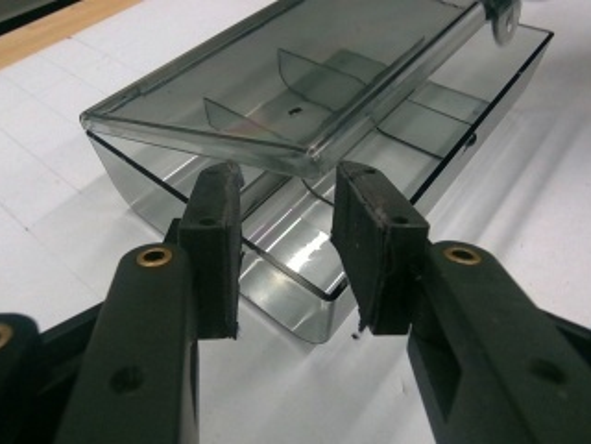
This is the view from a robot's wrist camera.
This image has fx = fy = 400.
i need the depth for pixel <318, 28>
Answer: 24.7 centimetres
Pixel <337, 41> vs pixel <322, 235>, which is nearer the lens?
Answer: pixel <322, 235>
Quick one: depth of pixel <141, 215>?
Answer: 18.3 centimetres
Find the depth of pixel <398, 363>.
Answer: 14.4 centimetres
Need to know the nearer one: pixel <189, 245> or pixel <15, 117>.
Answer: pixel <189, 245>
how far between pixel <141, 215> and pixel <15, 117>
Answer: 12.9 centimetres
